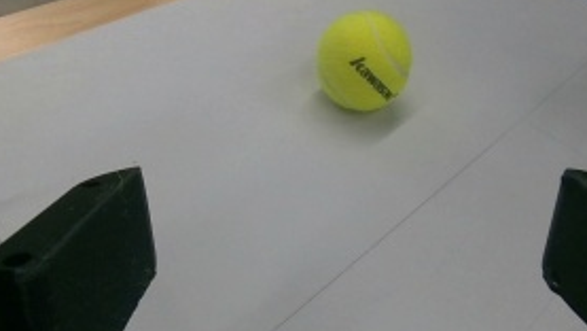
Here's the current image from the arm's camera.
- width of the tennis ball: 6 centimeters
